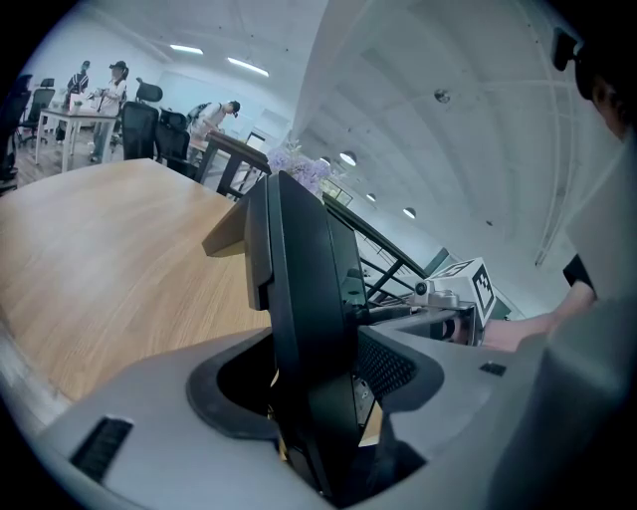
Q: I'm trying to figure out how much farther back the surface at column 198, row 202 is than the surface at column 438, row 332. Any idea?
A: The difference in camera distance, the surface at column 198, row 202 minus the surface at column 438, row 332, is 13.9 in.
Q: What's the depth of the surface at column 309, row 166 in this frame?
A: The estimated depth of the surface at column 309, row 166 from the camera is 12.2 in.
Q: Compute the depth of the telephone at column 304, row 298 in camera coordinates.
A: The camera sees the telephone at column 304, row 298 at a depth of 3.7 in.
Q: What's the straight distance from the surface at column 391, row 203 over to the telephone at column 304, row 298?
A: The estimated distance from the telephone at column 304, row 298 to the surface at column 391, row 203 is 257.2 in.
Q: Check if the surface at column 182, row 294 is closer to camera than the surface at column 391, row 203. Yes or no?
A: yes
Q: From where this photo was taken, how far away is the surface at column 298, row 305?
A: The image puts the surface at column 298, row 305 at a depth of 3.5 in.
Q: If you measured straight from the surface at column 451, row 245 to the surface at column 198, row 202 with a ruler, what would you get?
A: distance from the surface at column 451, row 245 to the surface at column 198, row 202 is roughly 290.3 in
